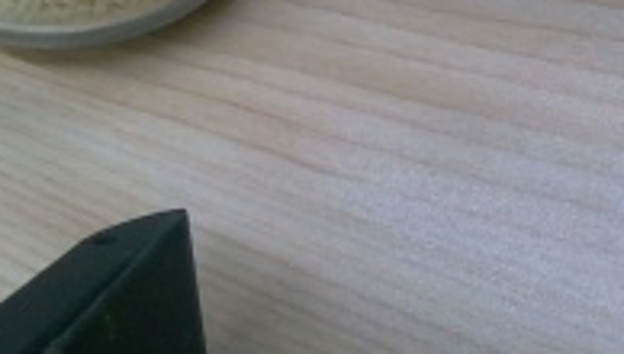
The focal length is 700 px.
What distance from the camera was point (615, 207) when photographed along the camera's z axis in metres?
0.138

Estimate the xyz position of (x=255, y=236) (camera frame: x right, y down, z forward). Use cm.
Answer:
(-1.1, 1.3, 15.3)

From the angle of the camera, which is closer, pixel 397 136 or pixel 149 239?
pixel 149 239

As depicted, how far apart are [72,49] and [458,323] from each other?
11.8 centimetres

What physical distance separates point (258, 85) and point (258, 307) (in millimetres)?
55

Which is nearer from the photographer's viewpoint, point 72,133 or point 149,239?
point 149,239

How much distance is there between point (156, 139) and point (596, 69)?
103 mm

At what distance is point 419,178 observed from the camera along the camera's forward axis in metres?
0.151

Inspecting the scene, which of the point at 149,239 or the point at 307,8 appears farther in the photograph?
the point at 307,8

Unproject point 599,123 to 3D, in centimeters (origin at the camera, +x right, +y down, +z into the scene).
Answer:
(6.4, -1.2, 14.8)

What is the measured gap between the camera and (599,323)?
128 mm

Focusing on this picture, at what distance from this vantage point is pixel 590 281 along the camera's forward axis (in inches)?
5.21

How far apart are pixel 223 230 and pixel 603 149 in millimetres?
84

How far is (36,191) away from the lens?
0.555 feet

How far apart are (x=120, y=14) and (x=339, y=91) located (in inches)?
1.99

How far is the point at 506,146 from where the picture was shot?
0.151m

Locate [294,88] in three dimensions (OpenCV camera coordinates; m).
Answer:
(-0.003, -0.021, 0.169)

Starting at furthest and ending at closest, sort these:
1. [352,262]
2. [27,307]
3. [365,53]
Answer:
1. [365,53]
2. [352,262]
3. [27,307]

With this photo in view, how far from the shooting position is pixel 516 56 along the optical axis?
0.530 feet

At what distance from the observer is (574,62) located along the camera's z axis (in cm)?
15.7

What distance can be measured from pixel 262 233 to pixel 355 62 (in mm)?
47

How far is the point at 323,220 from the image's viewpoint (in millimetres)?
151

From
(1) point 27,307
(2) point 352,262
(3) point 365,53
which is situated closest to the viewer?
(1) point 27,307
